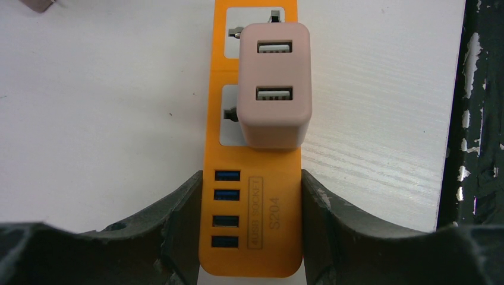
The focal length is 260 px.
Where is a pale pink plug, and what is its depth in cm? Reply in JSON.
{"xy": [274, 83], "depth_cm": 8.7}
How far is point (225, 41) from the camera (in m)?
0.144
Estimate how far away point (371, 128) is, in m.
0.159
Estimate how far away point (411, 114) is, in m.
0.159
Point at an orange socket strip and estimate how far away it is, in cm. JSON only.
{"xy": [252, 225], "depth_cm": 12.0}
